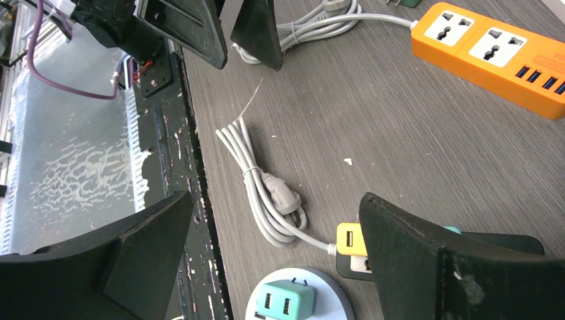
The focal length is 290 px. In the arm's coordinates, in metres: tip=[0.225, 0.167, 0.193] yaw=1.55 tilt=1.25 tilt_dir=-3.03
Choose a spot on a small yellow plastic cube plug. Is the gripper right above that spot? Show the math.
Small yellow plastic cube plug: at (350, 239)
Going straight down, the gripper lands at: (341, 235)
Gap right in the picture ≈ 0.020 m
Gap up in the picture ≈ -0.012 m
Picture right, in the arm's axes = (cos(yaw), sin(yaw)) = (cos(1.55), sin(1.55)) = (0.021, 1.000)
Picture up, in the arm's axes = (-sin(yaw), cos(yaw)) = (-1.000, 0.021)
Move = gap right · picture right + gap up · picture up = 0.020 · (0.021, 1.000) + (-0.012) · (-1.000, 0.021) = (0.012, 0.020) m
Target = tip + move = (0.225, 0.167) + (0.012, 0.020) = (0.237, 0.187) m
Distance to move = √(0.012² + 0.020²) = 0.023 m
Lined up (within 0.02 m)? 0.023 ≥ 0.02, so no
